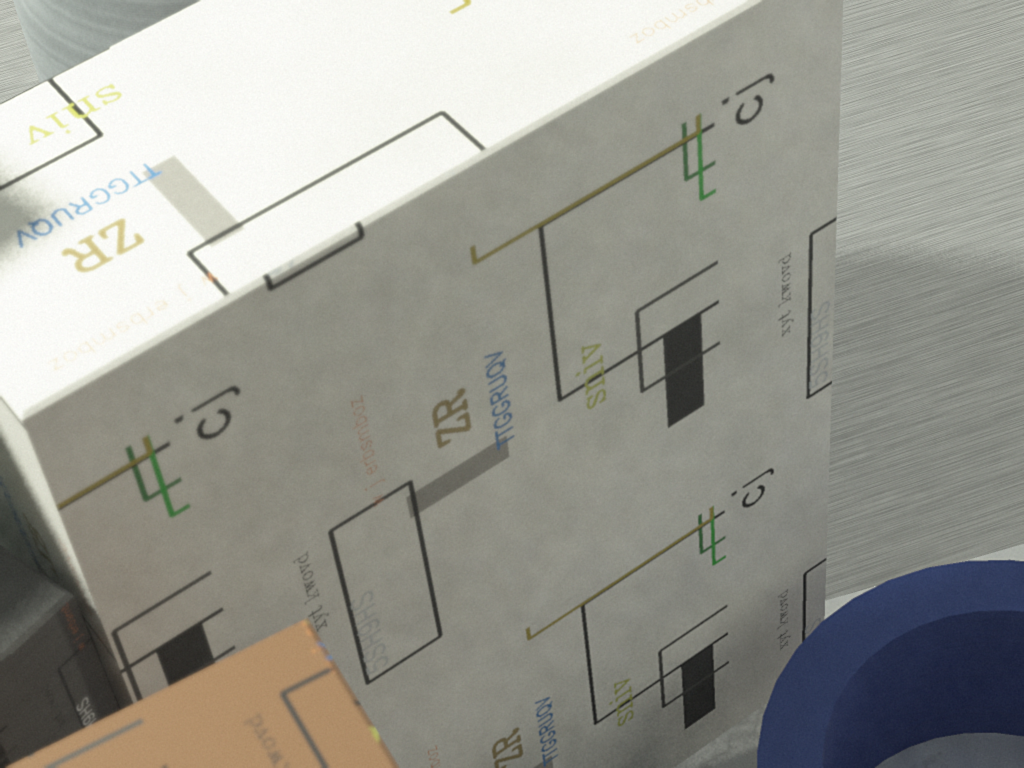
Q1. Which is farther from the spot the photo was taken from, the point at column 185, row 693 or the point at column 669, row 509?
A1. point at column 669, row 509

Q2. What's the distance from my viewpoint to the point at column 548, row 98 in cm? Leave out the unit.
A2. 34.8

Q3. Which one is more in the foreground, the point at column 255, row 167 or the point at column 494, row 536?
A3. point at column 255, row 167

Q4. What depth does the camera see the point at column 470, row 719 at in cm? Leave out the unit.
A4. 44.0

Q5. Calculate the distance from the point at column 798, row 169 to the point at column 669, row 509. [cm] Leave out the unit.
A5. 7.8

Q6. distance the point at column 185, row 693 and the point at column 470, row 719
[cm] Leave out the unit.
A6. 15.0

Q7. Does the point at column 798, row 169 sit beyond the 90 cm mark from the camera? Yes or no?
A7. No.

